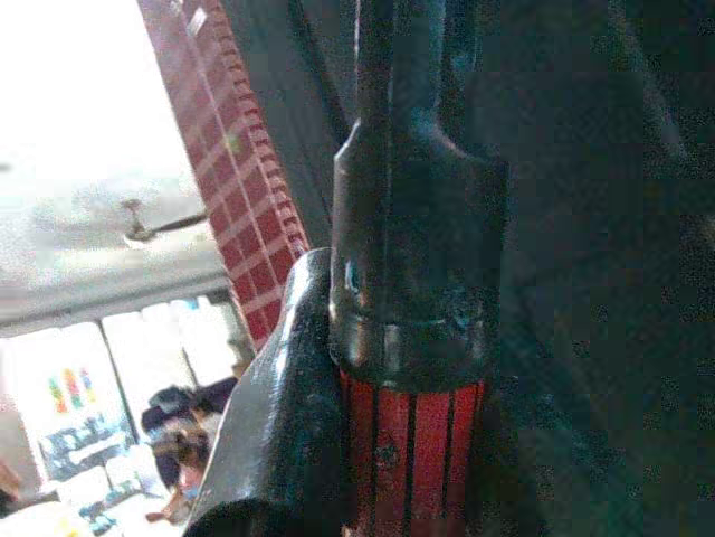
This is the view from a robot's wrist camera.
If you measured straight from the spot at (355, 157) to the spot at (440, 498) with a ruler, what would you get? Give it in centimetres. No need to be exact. about 5 centimetres
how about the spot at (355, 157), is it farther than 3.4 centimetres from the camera yes
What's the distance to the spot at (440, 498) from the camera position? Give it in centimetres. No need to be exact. about 7 centimetres
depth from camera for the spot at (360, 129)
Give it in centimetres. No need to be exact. about 6 centimetres
